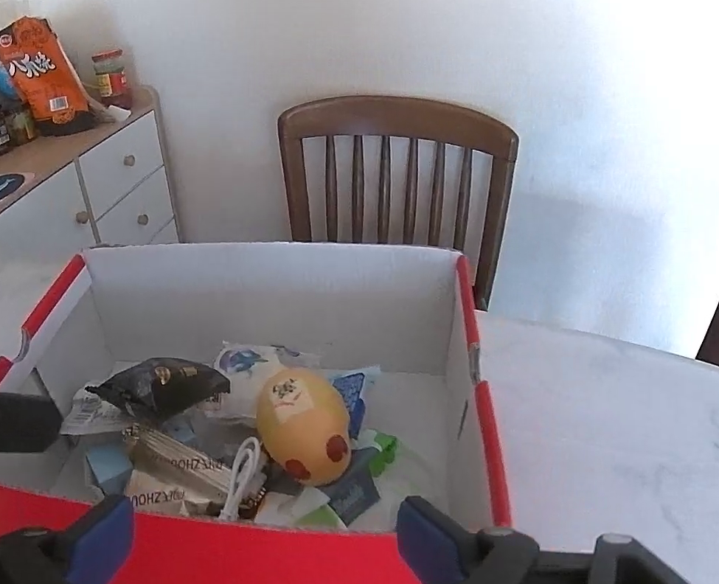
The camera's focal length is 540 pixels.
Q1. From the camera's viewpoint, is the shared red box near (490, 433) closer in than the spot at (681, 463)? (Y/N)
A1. Y

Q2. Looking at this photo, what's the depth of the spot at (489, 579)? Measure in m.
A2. It's 0.074 m away.

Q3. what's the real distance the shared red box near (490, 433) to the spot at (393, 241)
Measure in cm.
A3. Approximately 92.7 cm.

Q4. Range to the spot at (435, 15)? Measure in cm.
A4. Looks like 90.7 cm.

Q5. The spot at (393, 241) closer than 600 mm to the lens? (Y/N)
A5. N

